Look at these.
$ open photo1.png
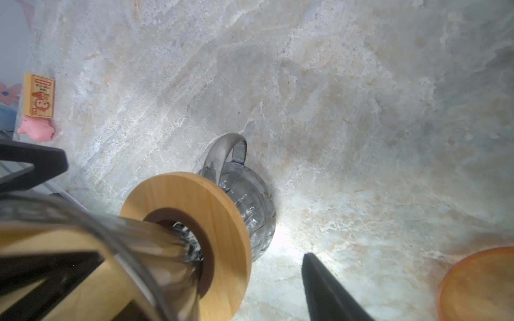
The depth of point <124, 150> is 0.26 m.
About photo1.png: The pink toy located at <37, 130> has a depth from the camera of 0.29 m.
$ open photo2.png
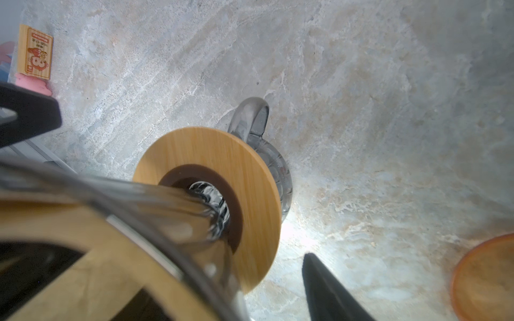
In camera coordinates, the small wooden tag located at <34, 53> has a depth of 0.26 m.
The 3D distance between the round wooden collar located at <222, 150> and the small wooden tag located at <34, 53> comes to 0.36 m.
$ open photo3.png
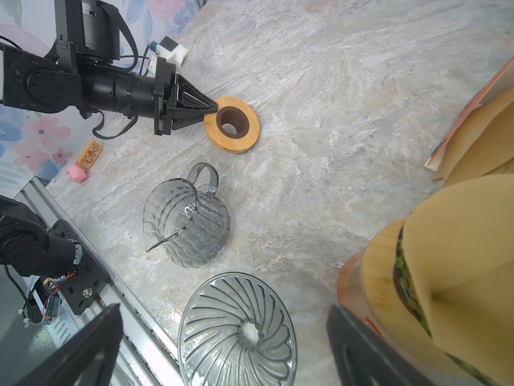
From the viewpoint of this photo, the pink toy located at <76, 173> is 0.43 m away.
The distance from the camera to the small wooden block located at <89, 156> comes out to 0.45 m.
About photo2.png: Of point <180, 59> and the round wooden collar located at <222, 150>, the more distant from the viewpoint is point <180, 59>.
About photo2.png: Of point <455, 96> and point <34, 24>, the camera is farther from point <34, 24>.
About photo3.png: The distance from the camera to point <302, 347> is 0.26 m.
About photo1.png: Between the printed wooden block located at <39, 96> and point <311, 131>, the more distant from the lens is the printed wooden block located at <39, 96>.
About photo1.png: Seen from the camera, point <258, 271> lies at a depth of 0.22 m.
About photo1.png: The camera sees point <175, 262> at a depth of 0.09 m.
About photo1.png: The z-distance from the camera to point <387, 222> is 0.17 m.
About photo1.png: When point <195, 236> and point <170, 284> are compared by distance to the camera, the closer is point <170, 284>.
